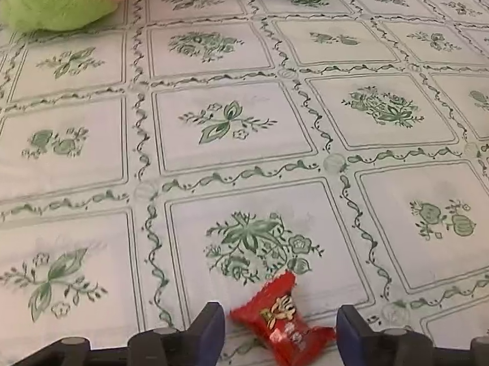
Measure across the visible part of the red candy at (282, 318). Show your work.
Physical size ≈ 3.6 cm
Endpoints: (258, 292), (317, 356)
Apparent size = √((317 - 258)² + (356 - 292)²) = 87 px
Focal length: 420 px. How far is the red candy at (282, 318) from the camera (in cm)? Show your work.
Depth = focal length · physical size / apparent size = 420 · 3.6 / 87 = 17.4 cm
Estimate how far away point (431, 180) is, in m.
0.234
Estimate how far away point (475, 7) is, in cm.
43.0
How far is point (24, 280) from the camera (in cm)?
16.6
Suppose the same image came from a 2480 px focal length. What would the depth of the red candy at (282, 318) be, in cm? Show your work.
Depth = focal length · physical size / apparent size = 2480 · 3.6 / 87 = 102.6 cm
